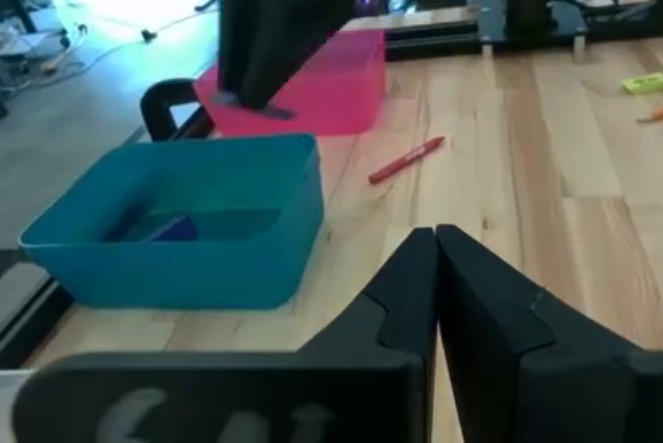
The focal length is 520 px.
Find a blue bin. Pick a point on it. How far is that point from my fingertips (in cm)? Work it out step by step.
Where the fingertips would meet: pixel (431, 249), depth ≈ 11.0 cm
Blue bin: pixel (229, 186), depth ≈ 43.4 cm
Ahead = object depth - fingertip depth = 43.4 - 11.0 = 32.4 cm
Right of the fingertips ≈ -13.8 cm
Down from the fingertips ≈ 0.4 cm
Distance = √(ahead² + right² + down²) = √(32.4² + (-13.8)² + 0.4²) = 35.2 cm
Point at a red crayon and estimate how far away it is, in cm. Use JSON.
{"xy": [395, 168], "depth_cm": 45.5}
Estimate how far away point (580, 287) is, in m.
0.320
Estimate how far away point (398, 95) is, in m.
0.581
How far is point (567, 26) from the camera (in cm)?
61.2
